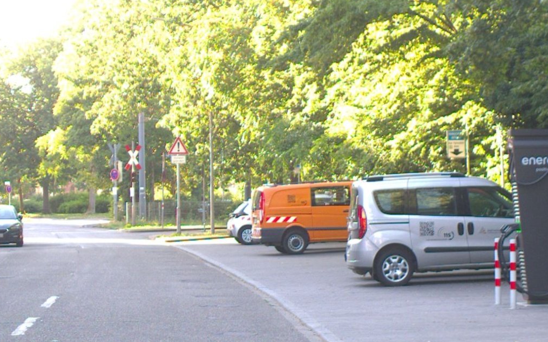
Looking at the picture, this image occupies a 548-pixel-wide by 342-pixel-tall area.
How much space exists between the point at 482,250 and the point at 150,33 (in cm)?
4651

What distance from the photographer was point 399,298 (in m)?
28.7

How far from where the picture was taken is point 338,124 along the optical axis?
59.5 m

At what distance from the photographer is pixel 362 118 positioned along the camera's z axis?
5456cm

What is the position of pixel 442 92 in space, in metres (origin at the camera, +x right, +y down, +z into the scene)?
(4.14, -1.93, 45.84)

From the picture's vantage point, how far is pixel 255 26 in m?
64.7

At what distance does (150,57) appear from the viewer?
7771cm

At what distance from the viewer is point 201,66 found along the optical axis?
6988 centimetres

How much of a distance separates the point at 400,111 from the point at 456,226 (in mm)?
17690

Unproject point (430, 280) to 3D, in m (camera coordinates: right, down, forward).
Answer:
(2.83, 1.97, 33.63)

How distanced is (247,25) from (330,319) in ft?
137

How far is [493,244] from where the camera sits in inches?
1241

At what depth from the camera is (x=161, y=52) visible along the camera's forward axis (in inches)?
3116

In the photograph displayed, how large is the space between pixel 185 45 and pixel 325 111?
16.9 m

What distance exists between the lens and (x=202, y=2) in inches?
2846

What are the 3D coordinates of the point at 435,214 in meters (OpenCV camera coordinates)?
(2.75, 0.73, 31.59)

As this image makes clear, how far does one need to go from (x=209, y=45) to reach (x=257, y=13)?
2077mm
